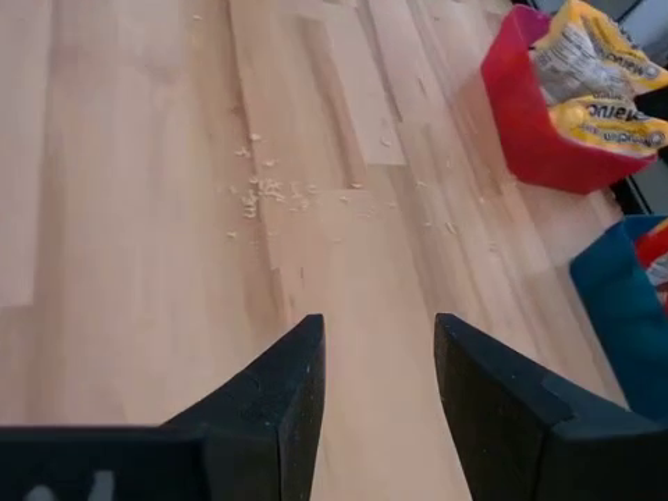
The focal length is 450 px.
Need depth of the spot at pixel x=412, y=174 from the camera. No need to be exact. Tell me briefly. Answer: Seen from the camera, the spot at pixel x=412, y=174 lies at a depth of 39 centimeters.
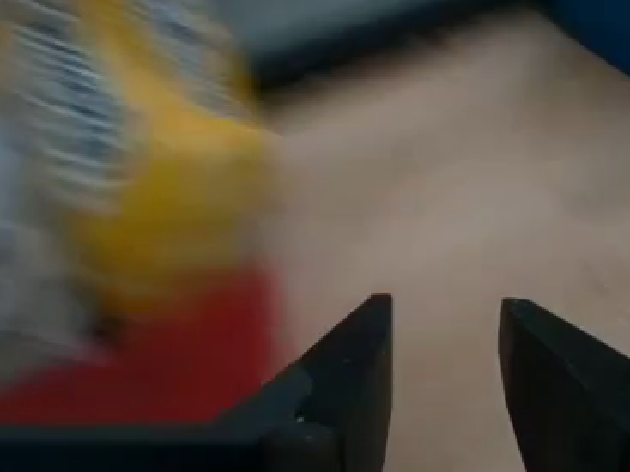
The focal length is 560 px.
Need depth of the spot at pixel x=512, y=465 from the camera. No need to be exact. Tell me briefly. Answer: Seen from the camera, the spot at pixel x=512, y=465 lies at a depth of 15 centimeters.
